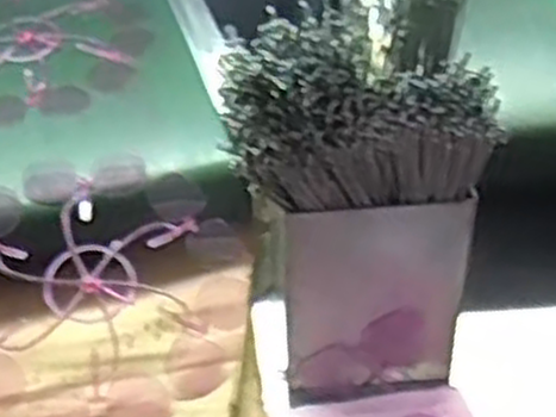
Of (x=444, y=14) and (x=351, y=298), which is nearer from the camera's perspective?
(x=444, y=14)

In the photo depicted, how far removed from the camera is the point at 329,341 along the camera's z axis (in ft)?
2.746

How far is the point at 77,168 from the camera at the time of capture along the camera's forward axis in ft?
3.129

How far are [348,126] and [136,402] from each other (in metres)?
0.329

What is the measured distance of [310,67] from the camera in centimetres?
64.2

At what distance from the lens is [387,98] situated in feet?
2.099

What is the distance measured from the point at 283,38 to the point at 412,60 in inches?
4.25

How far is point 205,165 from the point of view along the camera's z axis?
0.942m

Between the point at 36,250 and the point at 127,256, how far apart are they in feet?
0.284

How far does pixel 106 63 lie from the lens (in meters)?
1.058

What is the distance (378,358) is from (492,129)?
10.07 inches

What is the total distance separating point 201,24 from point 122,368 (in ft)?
1.503

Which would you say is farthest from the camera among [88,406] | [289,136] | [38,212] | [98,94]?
[98,94]

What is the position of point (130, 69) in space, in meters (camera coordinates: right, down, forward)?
(-0.164, -0.154, 1.055)

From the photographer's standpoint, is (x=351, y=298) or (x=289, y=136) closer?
(x=289, y=136)

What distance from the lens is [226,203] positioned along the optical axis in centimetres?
92.7

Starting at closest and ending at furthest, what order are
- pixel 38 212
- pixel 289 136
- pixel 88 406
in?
1. pixel 289 136
2. pixel 88 406
3. pixel 38 212

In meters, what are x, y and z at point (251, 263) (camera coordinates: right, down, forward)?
(-0.027, 0.056, 0.956)

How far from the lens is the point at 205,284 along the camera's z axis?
0.890 m

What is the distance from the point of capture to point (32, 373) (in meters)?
0.826

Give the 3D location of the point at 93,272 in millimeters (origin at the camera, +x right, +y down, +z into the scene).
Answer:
(-171, 59, 870)

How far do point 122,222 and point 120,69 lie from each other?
0.711 feet

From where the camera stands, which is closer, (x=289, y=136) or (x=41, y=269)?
(x=289, y=136)
